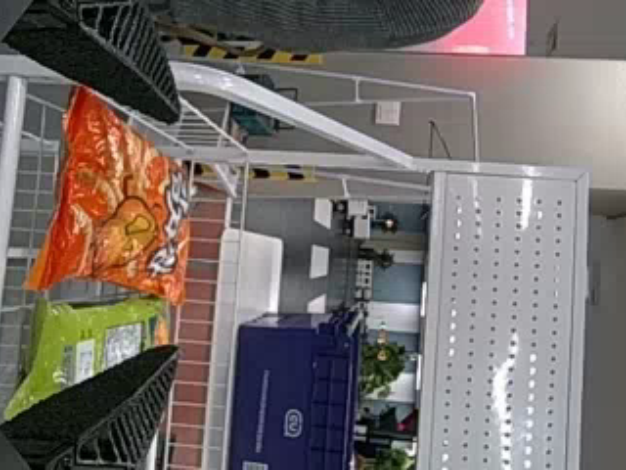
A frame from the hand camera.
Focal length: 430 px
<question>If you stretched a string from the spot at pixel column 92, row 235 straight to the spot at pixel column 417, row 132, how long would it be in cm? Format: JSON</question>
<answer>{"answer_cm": 199.2}</answer>
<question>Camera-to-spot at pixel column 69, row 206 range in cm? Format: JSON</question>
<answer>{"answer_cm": 34.0}</answer>
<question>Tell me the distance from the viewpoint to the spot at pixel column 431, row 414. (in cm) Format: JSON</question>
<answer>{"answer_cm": 53.3}</answer>
